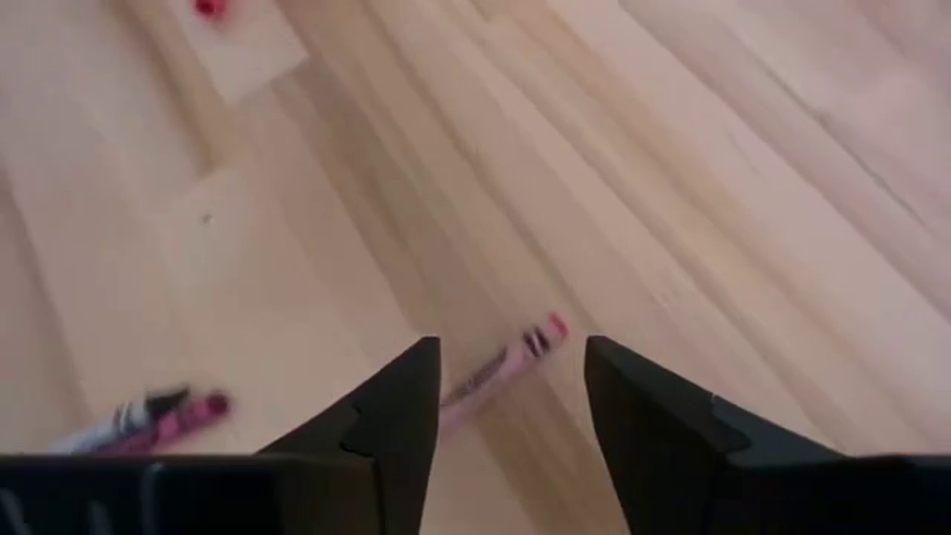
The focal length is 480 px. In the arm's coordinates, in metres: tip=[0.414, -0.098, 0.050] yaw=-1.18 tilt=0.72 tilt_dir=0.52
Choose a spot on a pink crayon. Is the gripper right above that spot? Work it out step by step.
Pink crayon: pixel (523, 354)
Spot straight below the gripper: (521, 381)
Offset right in the image ≈ 0.002 m
Offset up in the image ≈ 0.009 m
Image right, in the arm's axes = (cos(yaw), sin(yaw)) = (cos(-1.18), sin(-1.18)) = (0.381, -0.925)
Image up, in the arm's axes = (-sin(yaw), cos(yaw)) = (0.925, 0.381)
Move = offset right × image right + offset up × image up = 0.002 × (0.381, -0.925) + 0.009 × (0.925, 0.381) = (0.009, 0.002) m
New position = tip + move = (0.414, -0.098) + (0.009, 0.002) = (0.423, -0.096) m
Length of the move = √(0.009² + 0.002²) = 0.009 m
Lined up (within 0.02 m)? 0.009 < 0.02, so yes
